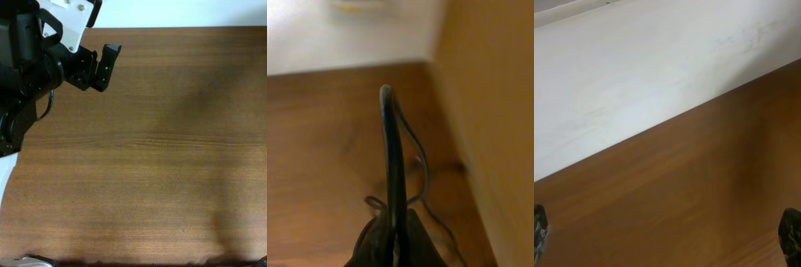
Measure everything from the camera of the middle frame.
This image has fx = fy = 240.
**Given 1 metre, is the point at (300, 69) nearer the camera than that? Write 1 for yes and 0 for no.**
1

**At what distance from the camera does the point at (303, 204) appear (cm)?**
roughly 46 centimetres

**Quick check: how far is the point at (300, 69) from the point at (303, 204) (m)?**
roughly 0.33 metres

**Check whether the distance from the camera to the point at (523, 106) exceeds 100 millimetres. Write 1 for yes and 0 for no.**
1

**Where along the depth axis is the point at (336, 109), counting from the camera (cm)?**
roughly 56 centimetres

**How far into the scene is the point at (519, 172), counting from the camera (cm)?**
roughly 36 centimetres

